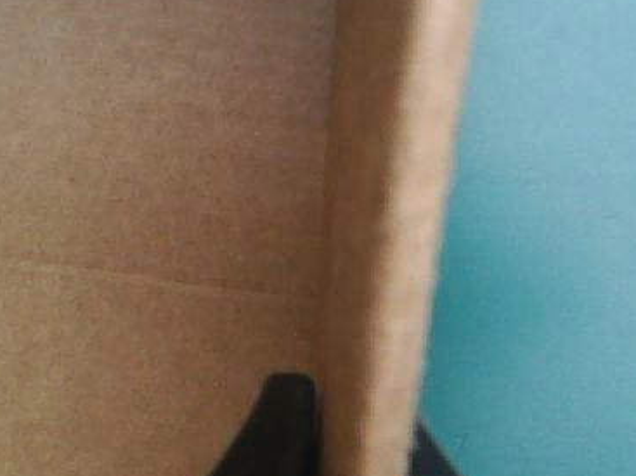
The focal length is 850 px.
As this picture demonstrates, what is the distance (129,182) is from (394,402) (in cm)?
10.4

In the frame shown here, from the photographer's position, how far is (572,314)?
18.8 cm

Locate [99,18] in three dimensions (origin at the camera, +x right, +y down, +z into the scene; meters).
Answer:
(-0.041, -0.041, 0.159)

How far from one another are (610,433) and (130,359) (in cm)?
10.5

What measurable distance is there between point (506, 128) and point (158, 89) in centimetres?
7.5

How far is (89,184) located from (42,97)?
0.02m

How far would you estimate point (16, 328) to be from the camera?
0.565 feet

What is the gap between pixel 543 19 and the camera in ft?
0.59

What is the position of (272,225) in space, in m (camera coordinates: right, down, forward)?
(-0.009, -0.002, 0.163)

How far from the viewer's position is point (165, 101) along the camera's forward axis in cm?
16.0

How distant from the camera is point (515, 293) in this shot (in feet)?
0.62

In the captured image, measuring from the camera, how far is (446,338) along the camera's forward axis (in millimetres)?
191

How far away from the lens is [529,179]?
18.5cm

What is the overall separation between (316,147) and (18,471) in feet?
0.29

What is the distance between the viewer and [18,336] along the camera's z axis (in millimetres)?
173

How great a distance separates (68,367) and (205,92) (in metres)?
0.06

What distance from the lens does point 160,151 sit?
0.16 metres

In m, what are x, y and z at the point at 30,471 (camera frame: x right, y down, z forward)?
(-0.058, 0.047, 0.177)
